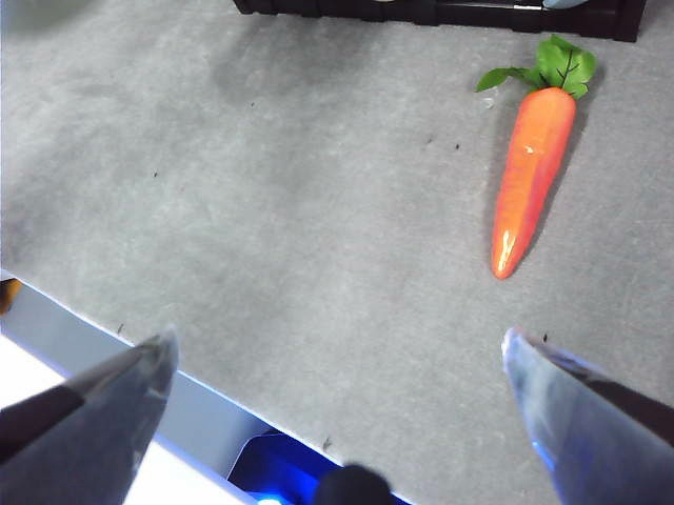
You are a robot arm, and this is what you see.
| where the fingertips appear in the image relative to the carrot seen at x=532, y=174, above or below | below |
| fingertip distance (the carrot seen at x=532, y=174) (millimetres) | 245 |
